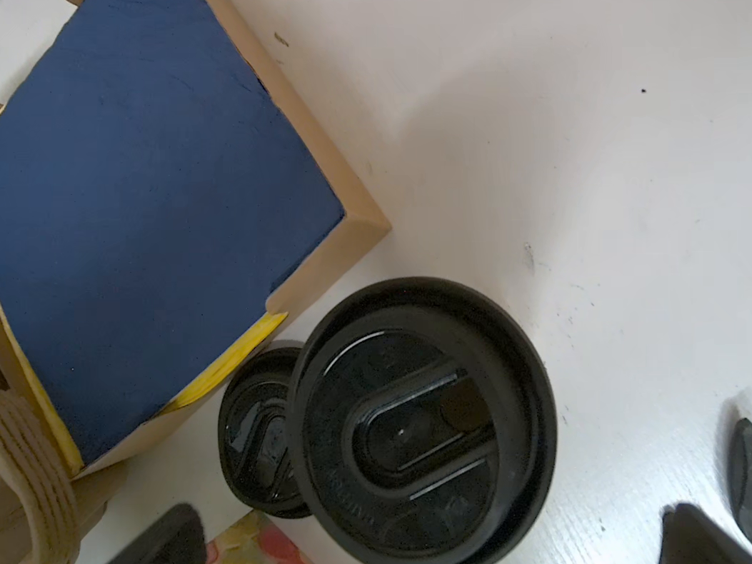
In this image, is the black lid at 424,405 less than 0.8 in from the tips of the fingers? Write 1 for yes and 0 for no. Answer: 0
